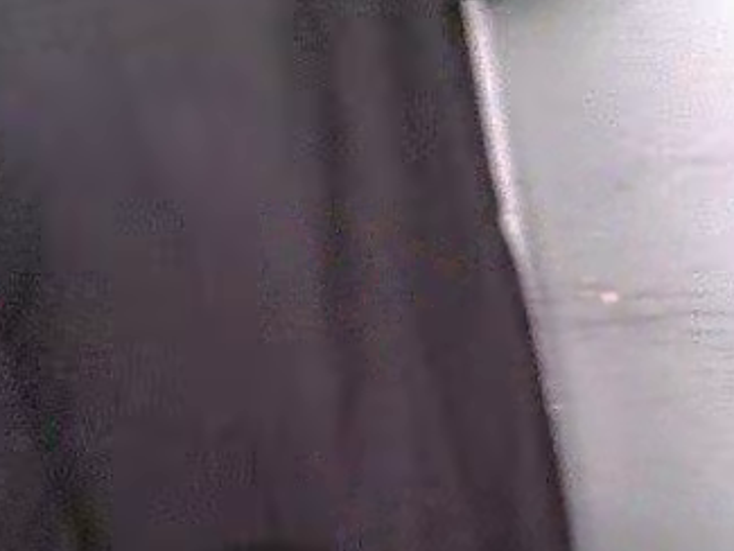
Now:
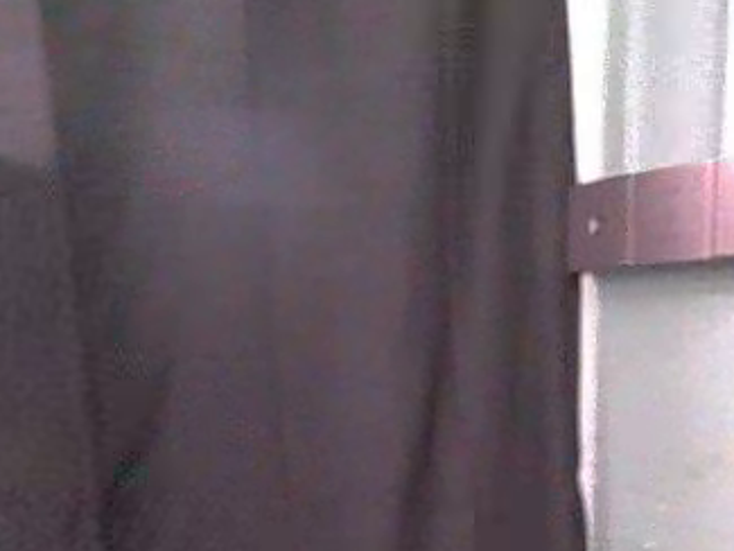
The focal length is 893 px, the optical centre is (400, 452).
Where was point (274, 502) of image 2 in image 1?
[191, 315]
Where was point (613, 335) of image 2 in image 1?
[508, 57]
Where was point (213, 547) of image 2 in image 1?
[138, 374]
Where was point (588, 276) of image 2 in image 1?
[468, 1]
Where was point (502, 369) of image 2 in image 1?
[401, 123]
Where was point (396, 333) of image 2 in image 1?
[278, 105]
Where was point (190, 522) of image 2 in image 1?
[107, 352]
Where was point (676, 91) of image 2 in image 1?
out of view
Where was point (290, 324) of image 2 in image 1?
[159, 115]
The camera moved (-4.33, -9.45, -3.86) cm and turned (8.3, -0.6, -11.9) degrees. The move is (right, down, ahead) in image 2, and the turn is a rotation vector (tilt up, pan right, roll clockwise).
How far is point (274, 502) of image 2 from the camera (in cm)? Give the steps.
Same point in image 1: (191, 315)
Lens distortion: small
Without the rotation = (191, 315) rotated by (-8.3, 0.6, 11.9) degrees = (223, 406)
Parallax in y = 406 - 502 = -96 px
Pixels from centre = 406 - 452 = -46 px
Depth = (focal length × move down - pixels from centre × move ahead) / parallax = (893 × (-9.45) - (-46) × (-3.86)) / (-96) = (-8438.85 - 177.56) / (-96) = -8616.41 / (-96) = 89.8 cm
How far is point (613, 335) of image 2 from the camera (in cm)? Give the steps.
Same point in image 1: (508, 57)
Lens distortion: small
Without the rotation = (508, 57) rotated by (-8.3, 0.6, 11.9) degrees = (574, 232)
Parallax in y = 232 - 335 = -103 px
Pixels from centre = 232 - 452 = -220 px
Depth = (focal length × move down - pixels from centre × move ahead) / parallax = (893 × (-9.45) - (-220) × (-3.86)) / (-103) = (-8438.85 - 849.2) / (-103) = -9288.05 / (-103) = 90.2 cm
